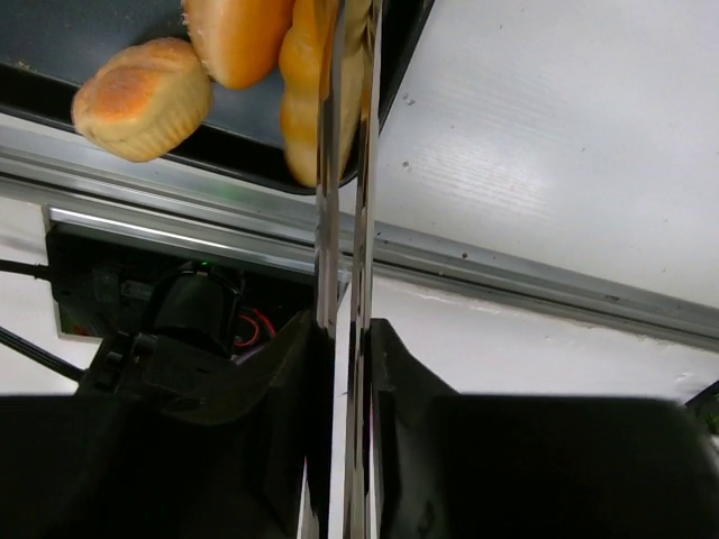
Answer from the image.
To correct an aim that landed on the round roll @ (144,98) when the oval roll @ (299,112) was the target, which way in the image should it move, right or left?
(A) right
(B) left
(A)

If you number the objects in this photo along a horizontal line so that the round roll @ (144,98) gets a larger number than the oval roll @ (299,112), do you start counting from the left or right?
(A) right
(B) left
(A)

